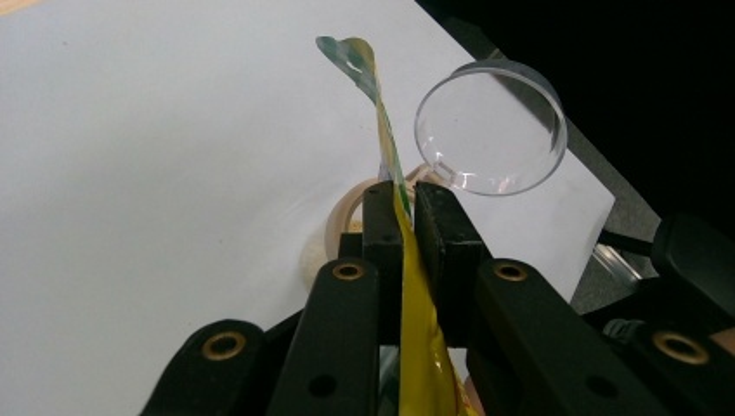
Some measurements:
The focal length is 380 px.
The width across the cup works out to 7.7 cm.
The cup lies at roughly 20.8 cm from the camera.
